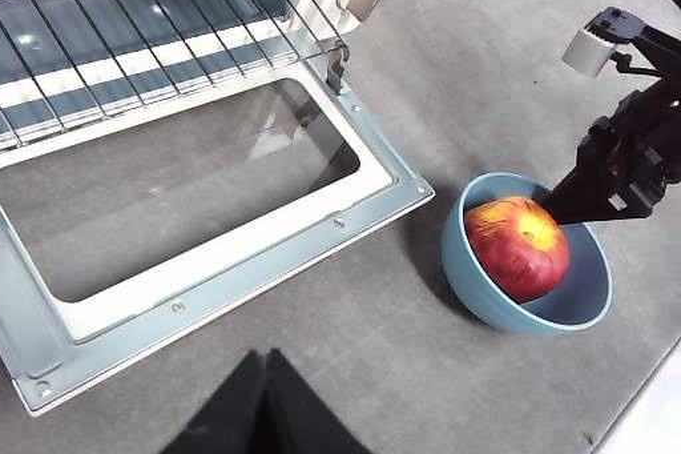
Hey, quick question: would the apple be too wide for the gripper if the fingers open to 5 inches? no
the move from the bowl near (576, 305) to the apple near (516, 240) in camera left/right, up/down, forward/back? I need it in inches. Use signs: + is right and down and forward. -2.0, -1.8, -1.0
